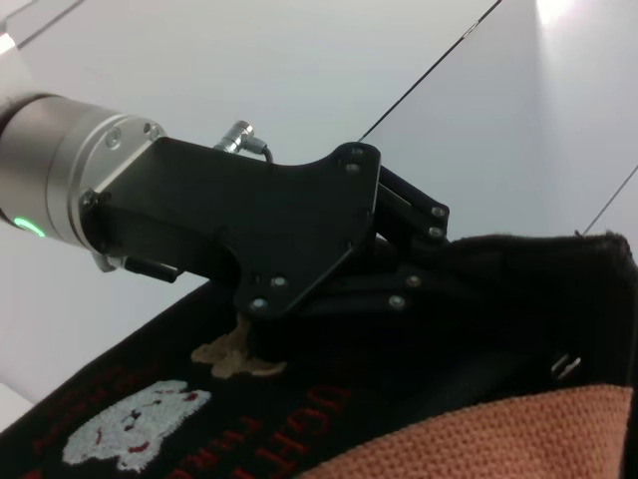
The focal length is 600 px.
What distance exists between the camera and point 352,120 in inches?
24.77

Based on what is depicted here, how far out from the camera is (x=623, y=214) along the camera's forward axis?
0.628 meters
